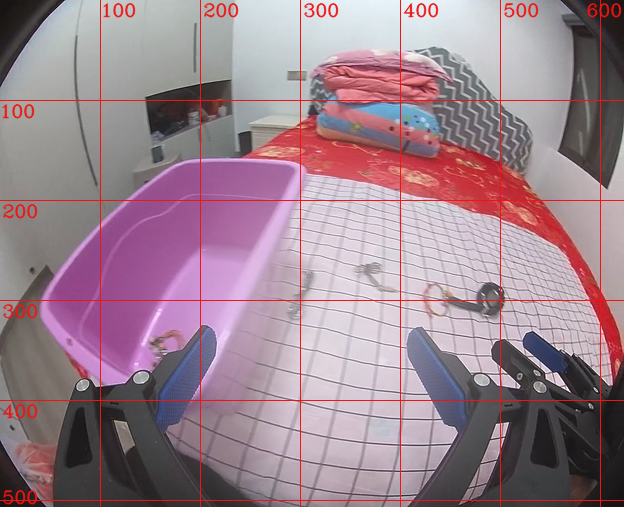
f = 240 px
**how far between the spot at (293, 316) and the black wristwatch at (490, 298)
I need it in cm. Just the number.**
40.8

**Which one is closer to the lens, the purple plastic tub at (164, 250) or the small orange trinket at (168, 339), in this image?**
small orange trinket

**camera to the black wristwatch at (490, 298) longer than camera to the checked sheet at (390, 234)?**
No.

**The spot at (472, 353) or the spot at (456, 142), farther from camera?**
spot at (456, 142)

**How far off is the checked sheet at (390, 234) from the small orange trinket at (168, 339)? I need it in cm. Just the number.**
50.8

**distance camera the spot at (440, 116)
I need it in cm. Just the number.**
132.4

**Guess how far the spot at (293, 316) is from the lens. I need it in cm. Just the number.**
36.6

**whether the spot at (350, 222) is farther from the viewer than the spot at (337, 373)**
Yes.

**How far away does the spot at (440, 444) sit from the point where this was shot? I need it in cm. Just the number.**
21.9

